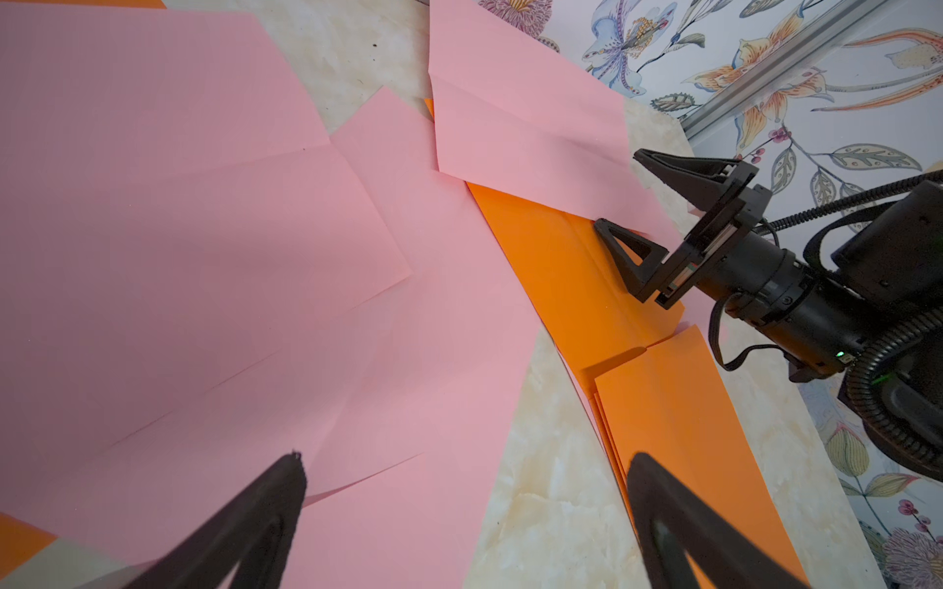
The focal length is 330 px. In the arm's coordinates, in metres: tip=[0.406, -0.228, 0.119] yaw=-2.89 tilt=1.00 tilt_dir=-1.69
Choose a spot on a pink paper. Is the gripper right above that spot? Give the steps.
Pink paper: pixel (128, 255)
Going straight down, the gripper lands at: (372, 464)
Error right in the image ~ -0.124 m
Error up in the image ~ 0.084 m
Image right, in the arm's axes = (cos(yaw), sin(yaw)) = (cos(-2.89), sin(-2.89)) = (-0.969, -0.249)
Image up, in the arm's axes = (-sin(yaw), cos(yaw)) = (0.249, -0.969)
Move = error right * image right + error up * image up = -0.124 * (-0.969, -0.249) + 0.084 * (0.249, -0.969) = (0.141, -0.051) m
Goal = tip + move = (0.406, -0.228) + (0.141, -0.051) = (0.547, -0.279) m
Distance to move = sqrt(0.141**2 + (-0.051)**2) = 0.150 m
Lined up (within 0.02 m)? 0.150 >= 0.02, so no
